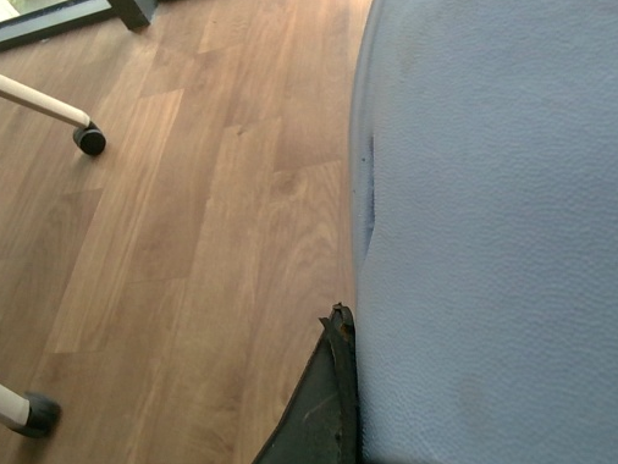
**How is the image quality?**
The photo is somewhat soft, with blur toward the lower left corner and daylight-like lighting.

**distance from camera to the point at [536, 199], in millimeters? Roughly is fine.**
Its depth is about 63 millimetres.

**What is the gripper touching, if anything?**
It appears to be against the blue-grey padded surface, but contact isn't certain.

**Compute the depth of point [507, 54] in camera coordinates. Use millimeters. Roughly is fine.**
Its depth is about 68 millimetres.

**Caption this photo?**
A textured blue-grey padded surface above a wood-look floor, with pale legs on black casters at the left.

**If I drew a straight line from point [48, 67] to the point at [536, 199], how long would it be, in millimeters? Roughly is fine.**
About 1410 millimetres apart.

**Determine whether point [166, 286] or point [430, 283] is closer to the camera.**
Going with point [430, 283].

